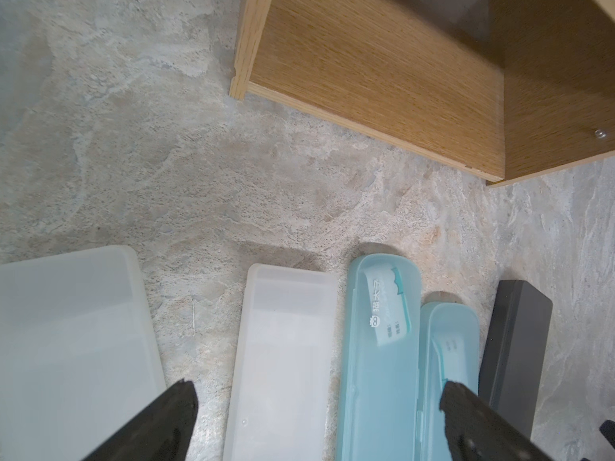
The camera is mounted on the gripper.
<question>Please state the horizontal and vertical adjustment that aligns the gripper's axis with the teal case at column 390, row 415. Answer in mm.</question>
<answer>61 mm right; 145 mm down.</answer>
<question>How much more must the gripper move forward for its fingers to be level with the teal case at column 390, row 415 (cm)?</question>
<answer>8 cm.</answer>
